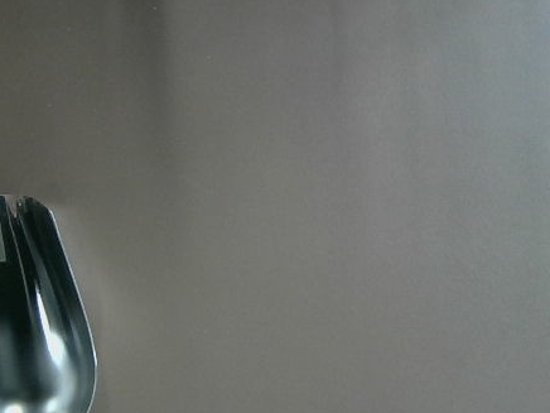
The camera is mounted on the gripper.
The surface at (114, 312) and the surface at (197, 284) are 5.2 centimetres apart.
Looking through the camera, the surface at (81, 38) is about 33.8 centimetres away.
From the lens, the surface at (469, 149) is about 37.8 centimetres away.
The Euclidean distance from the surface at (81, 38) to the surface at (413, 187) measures 21.9 centimetres.
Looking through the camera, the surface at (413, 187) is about 37.1 centimetres away.
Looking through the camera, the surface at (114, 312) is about 34.0 centimetres away.
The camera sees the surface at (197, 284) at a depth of 34.8 centimetres.
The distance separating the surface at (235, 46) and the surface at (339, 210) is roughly 11.8 centimetres.
